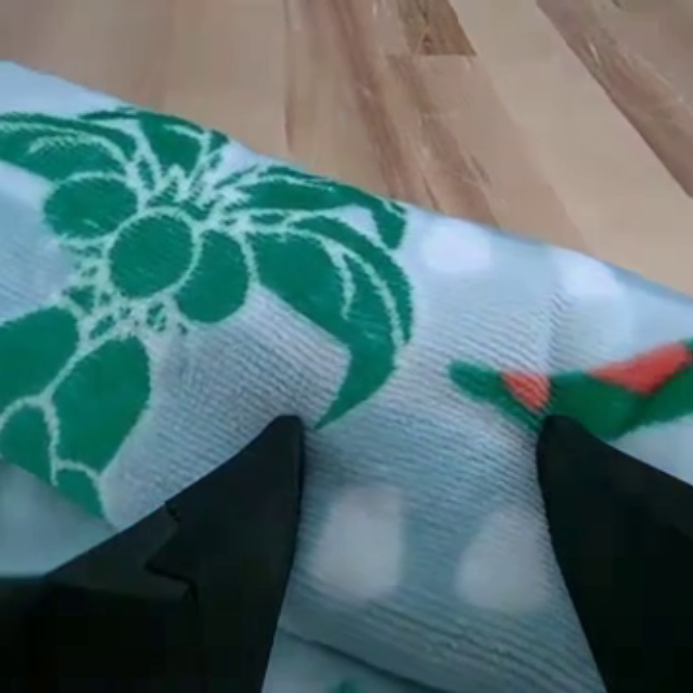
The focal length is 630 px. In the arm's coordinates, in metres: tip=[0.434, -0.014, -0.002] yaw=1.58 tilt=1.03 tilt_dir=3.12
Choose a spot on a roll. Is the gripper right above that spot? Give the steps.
Roll: at (405, 416)
Where the gripper would land: (428, 460)
Offset right in the picture ≈ -0.004 m
Offset up in the picture ≈ 0.006 m
Picture right, in the arm's axes = (cos(yaw), sin(yaw)) = (cos(1.58), sin(1.58)) = (-0.009, 1.000)
Picture up, in the arm's axes = (-sin(yaw), cos(yaw)) = (-1.000, -0.009)
Move = offset right · picture right + offset up · picture up = -0.004 · (-0.009, 1.000) + 0.006 · (-1.000, -0.009) = (-0.006, -0.004) m
Goal = tip + move = (0.434, -0.014) + (-0.006, -0.004) = (0.428, -0.018) m
Distance to move = √((-0.006)² + (-0.004)²) = 0.007 m
Lined up (within 0.02 m)? 0.007 < 0.02, so yes
